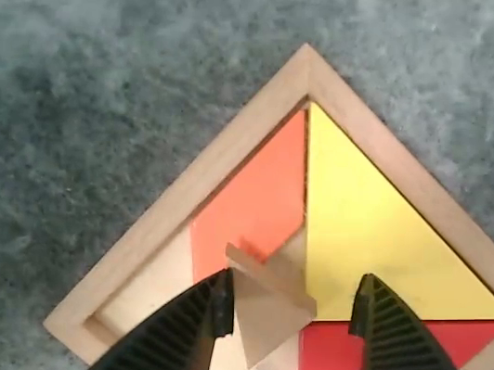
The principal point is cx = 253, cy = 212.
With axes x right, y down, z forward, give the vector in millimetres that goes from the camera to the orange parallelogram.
(-1, -3, 133)

